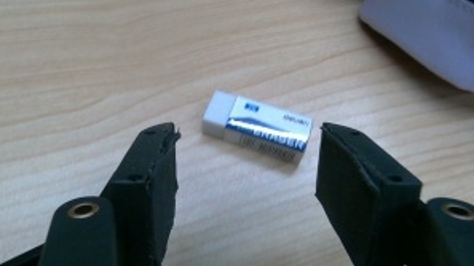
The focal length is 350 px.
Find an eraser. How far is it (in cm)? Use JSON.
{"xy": [257, 126], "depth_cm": 13.8}
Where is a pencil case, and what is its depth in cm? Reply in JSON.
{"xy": [458, 2], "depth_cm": 14.4}
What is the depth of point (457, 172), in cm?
14.5
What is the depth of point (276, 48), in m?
0.181
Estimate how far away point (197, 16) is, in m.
0.191
